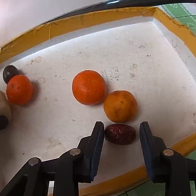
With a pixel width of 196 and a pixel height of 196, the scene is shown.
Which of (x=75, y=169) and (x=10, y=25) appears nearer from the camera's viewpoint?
(x=75, y=169)

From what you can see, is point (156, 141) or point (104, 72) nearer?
point (156, 141)

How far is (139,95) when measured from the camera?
153 millimetres

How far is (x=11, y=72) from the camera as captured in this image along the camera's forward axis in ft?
0.510

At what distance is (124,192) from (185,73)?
0.541 feet

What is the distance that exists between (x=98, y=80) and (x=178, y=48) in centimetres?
12.4

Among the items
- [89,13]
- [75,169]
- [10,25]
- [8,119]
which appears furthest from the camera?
[10,25]

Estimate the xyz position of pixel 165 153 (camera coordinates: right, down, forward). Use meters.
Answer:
(0.038, 0.034, 0.071)

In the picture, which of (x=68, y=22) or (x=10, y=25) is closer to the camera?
(x=68, y=22)

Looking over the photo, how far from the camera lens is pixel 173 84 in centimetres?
15.4

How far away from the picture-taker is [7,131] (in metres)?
0.149

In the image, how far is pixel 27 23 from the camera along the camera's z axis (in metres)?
1.369

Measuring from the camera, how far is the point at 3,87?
17.2cm

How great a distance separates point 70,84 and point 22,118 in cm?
7.4

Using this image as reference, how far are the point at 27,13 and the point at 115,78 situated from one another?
77.14 inches

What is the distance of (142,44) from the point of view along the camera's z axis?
0.180 m

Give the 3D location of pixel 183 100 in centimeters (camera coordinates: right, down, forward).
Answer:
(10.1, 0.4, 14.5)

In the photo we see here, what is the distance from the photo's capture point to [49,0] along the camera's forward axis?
1.520 m

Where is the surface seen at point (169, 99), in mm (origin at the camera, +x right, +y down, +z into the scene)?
(83, 3, 148)

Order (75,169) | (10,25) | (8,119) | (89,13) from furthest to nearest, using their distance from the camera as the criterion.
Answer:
1. (10,25)
2. (89,13)
3. (8,119)
4. (75,169)

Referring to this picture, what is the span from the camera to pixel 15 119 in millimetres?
154

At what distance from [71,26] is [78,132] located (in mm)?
137

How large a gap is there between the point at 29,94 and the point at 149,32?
188mm
